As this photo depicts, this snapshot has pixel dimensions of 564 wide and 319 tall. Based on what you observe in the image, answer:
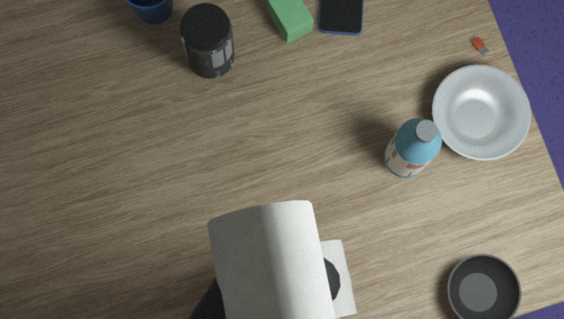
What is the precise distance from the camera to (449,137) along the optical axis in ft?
4.079

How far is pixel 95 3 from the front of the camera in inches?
50.90

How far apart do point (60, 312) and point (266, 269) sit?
2.146 ft

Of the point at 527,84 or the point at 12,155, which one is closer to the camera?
the point at 12,155

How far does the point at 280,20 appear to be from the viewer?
1.247 meters

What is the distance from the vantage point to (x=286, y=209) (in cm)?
64.9

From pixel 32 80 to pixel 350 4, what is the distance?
52.6cm

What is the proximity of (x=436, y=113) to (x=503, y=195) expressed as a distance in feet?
0.548

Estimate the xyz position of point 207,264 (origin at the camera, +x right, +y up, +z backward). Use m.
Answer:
(-0.114, -0.160, -1.207)

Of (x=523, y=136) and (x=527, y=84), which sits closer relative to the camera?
(x=523, y=136)

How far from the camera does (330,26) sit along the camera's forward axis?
1287 millimetres

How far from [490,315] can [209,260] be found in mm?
433

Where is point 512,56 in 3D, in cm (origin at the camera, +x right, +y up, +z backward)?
(57.5, 25.6, -197.2)

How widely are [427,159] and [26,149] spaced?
2.025 feet

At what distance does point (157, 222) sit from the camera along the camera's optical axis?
121.8cm

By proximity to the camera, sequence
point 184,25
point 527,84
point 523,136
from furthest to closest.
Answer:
point 527,84 > point 523,136 > point 184,25

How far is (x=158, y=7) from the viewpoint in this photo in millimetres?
1202

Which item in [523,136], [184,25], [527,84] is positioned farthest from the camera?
[527,84]

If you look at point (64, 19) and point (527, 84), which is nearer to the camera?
point (64, 19)

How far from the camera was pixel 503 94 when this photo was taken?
126.0cm

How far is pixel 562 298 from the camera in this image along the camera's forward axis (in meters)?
1.211

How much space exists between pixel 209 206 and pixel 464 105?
437 mm

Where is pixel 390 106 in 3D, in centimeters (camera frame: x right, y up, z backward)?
(17.5, 8.6, -126.9)
